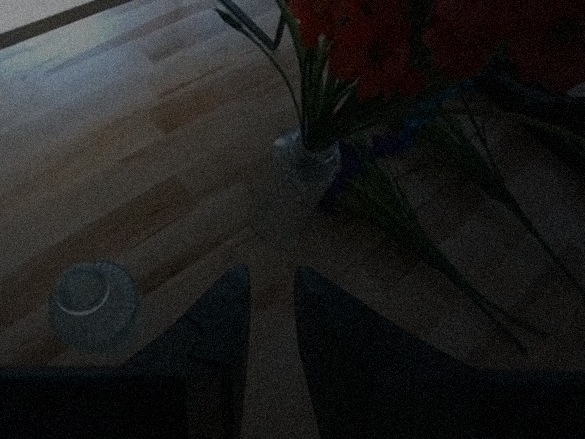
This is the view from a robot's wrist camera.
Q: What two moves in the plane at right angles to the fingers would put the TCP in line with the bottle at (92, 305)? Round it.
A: You point straight at the bottle at (92, 305) after moving 0.10 metres to the left and 0.08 metres down.
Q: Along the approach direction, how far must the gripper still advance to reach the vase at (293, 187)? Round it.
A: The fingertips would draw level with the vase at (293, 187) after a forward move of 0.19 metres.
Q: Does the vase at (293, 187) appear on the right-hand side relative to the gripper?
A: yes
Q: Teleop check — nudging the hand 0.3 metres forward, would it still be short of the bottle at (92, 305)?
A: no
